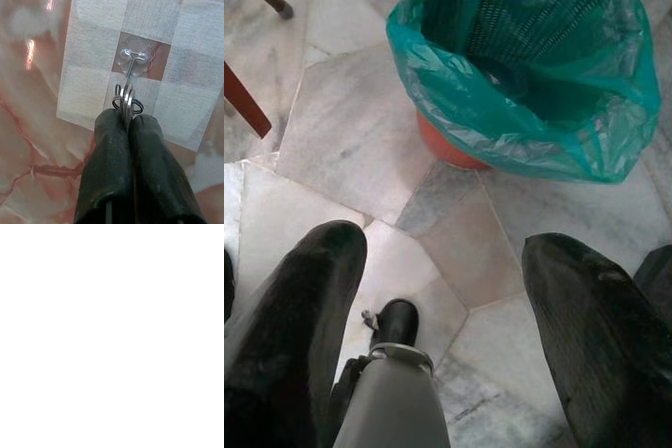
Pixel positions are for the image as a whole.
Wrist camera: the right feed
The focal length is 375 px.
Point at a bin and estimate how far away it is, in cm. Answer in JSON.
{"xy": [526, 84], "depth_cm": 60.9}
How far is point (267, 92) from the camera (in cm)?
66.5
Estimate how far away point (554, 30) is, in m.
0.497
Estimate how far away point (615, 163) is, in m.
0.384
